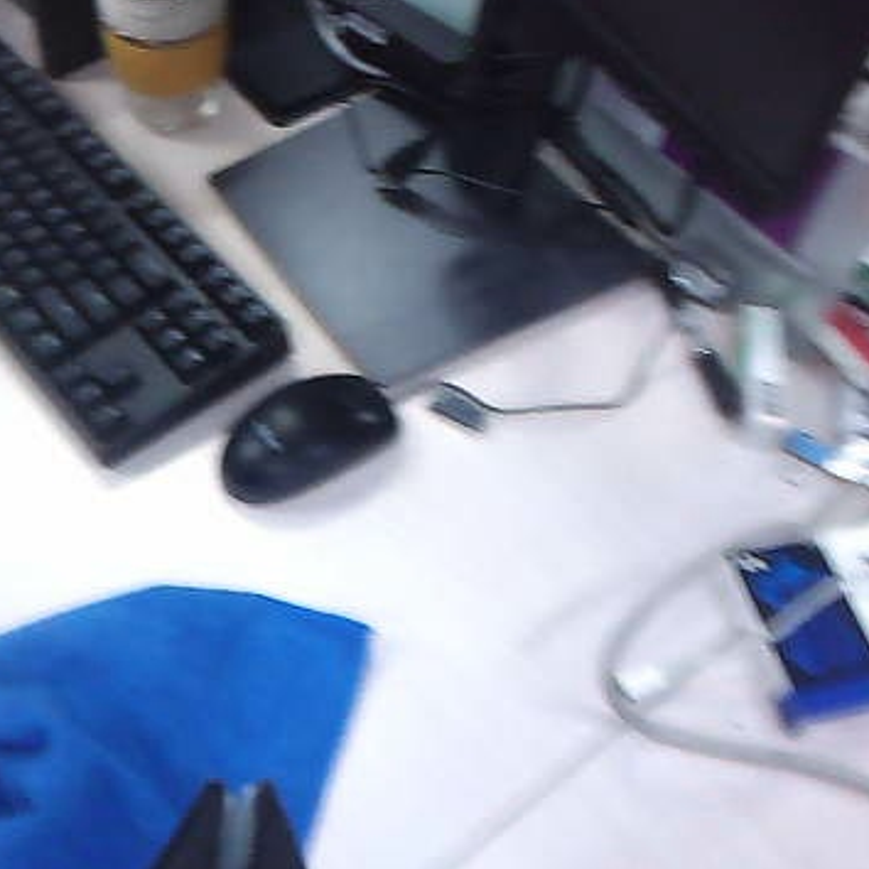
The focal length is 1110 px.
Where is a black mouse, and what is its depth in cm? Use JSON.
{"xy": [308, 435], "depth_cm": 62.7}
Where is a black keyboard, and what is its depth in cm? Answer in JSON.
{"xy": [60, 241], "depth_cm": 70.6}
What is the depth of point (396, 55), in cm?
83.2
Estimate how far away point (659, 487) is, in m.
0.657
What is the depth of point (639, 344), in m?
0.723
